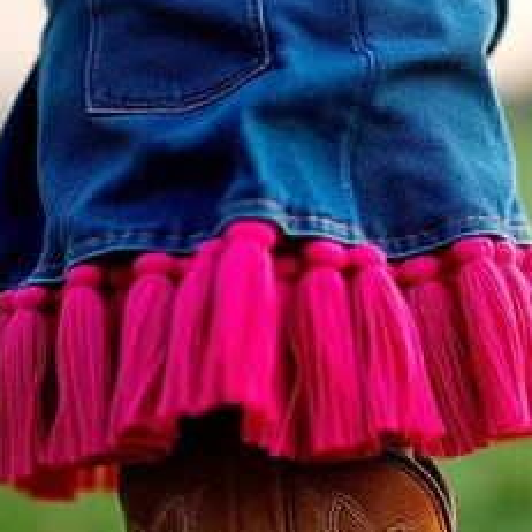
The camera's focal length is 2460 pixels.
Determine the length of the pink tassel @ <325, 362>. Measure in millimeters. No need to be exact. Digits only. Answer: 63
Would the pink tassel @ <325, 362> make it through a 31 millimeters-wide passage? (Y/N) Answer: Y
How far is the pink tassel @ <325, 362> from where the picture was taken (millimeters)? No need to be exact. Digits only. Answer: 715
